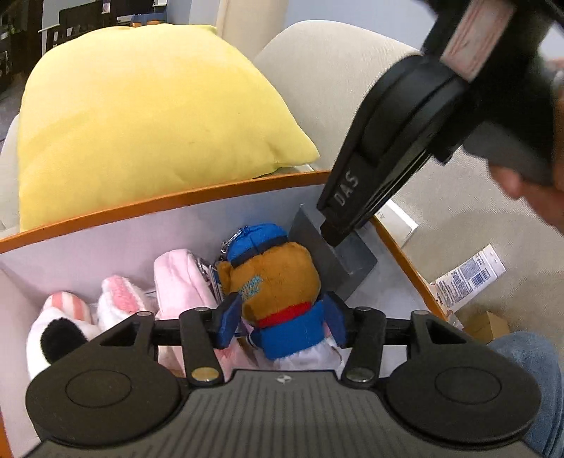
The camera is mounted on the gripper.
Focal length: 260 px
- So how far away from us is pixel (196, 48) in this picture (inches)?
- Around 11.9 inches.
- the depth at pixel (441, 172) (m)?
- Roughly 0.316 metres.
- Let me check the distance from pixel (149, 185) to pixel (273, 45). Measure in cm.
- About 45.5 centimetres.
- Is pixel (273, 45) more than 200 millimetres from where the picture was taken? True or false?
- true
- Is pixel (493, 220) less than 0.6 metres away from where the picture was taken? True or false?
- true
